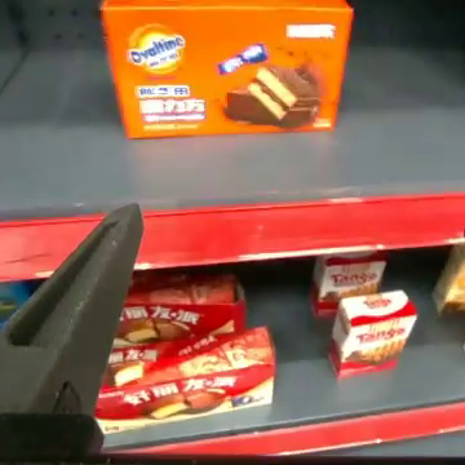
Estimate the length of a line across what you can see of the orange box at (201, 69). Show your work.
Actual size ~ 17.8 cm
Edges: (113, 69), (342, 69)
Apparent size = 342 - 113 = 229 px
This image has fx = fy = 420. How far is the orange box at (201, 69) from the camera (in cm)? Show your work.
Depth = focal length * actual size / apparent size = 420 * 17.8 / 229 = 32.6 cm
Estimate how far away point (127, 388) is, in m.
0.519
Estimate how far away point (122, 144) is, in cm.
35.0
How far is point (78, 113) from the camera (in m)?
0.386
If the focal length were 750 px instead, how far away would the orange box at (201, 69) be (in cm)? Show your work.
Depth = focal length * actual size / apparent size = 750 * 17.8 / 229 = 58.3 cm
